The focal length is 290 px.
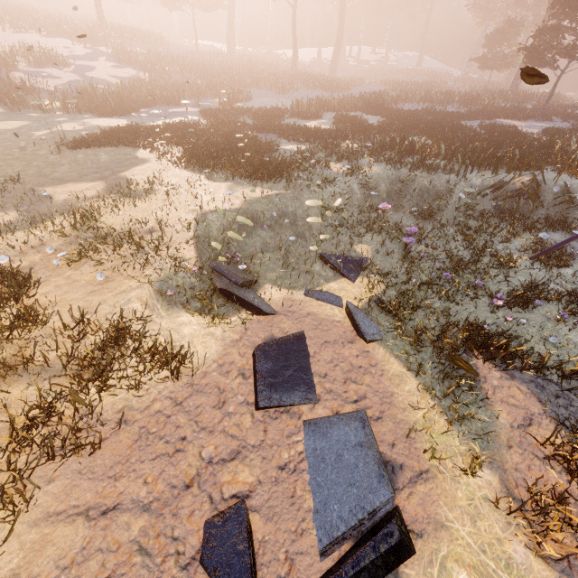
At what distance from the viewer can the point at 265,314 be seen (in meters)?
6.68

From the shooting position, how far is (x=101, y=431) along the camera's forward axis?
4.64 meters

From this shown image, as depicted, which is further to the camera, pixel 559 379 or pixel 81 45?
pixel 81 45

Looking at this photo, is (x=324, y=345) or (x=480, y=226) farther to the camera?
(x=480, y=226)

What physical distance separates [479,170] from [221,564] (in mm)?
15489

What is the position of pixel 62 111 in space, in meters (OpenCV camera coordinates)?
(-15.91, -12.48, 20.33)

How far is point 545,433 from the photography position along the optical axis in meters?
4.82

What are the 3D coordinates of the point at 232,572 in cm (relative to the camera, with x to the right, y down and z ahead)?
(-65, 328, 335)

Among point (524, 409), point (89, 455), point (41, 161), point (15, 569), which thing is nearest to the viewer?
point (15, 569)

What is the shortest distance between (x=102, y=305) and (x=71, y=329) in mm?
865

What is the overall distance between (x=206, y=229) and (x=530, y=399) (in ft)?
27.3

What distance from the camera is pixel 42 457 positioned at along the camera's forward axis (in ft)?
13.4

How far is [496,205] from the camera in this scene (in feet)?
37.1

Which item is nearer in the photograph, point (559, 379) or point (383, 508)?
point (383, 508)

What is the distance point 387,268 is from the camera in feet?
27.7

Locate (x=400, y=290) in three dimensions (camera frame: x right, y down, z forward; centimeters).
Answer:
(297, 4, 768)

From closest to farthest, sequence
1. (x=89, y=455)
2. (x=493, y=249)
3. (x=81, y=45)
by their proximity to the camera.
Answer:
(x=89, y=455) < (x=493, y=249) < (x=81, y=45)

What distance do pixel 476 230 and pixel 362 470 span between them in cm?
973

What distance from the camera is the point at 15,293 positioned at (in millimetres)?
6367

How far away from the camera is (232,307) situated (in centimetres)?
669

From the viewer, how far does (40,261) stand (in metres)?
7.89

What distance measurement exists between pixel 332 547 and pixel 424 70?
8007 centimetres

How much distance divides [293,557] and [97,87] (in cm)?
3369
